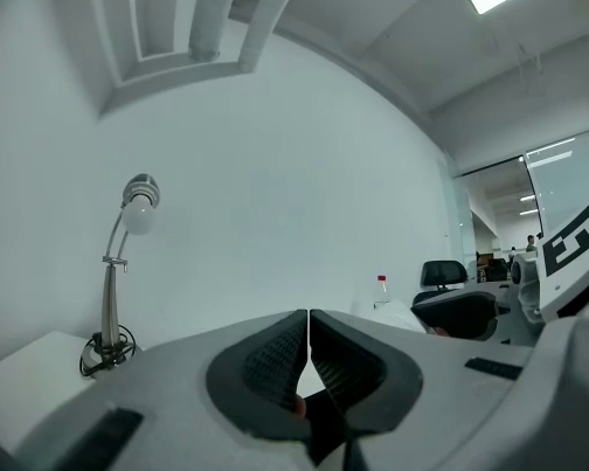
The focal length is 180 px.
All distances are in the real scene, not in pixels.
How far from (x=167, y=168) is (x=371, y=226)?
0.87 metres

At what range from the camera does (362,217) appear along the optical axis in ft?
2.64

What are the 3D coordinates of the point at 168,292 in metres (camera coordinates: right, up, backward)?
(-0.365, -0.169, -0.450)

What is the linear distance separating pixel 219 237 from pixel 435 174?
1.90m

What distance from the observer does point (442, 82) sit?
5.001 ft

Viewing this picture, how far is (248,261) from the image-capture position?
562 mm

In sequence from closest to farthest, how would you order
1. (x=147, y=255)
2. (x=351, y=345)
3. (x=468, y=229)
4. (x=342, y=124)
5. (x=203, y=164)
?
(x=351, y=345)
(x=147, y=255)
(x=203, y=164)
(x=342, y=124)
(x=468, y=229)

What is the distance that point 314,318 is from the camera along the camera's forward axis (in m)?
0.10

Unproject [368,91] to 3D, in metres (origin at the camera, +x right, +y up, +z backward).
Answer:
(0.561, 1.114, -1.049)

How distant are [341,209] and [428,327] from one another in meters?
0.64

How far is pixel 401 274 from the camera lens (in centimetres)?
89.9

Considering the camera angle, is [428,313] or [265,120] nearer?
[428,313]

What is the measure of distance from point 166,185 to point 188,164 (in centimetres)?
9.9

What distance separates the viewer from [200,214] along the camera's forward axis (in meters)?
0.51

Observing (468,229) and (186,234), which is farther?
(468,229)

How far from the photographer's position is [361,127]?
0.91 meters

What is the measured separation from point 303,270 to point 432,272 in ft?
3.28

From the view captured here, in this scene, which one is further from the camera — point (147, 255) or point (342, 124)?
point (342, 124)

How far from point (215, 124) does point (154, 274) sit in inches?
21.38

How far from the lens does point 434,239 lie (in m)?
1.15

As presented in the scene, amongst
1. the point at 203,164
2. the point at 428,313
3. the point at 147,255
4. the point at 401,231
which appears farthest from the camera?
the point at 401,231

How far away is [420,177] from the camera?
3.849ft

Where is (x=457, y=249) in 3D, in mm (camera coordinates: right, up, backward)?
(1688, -173, -1417)
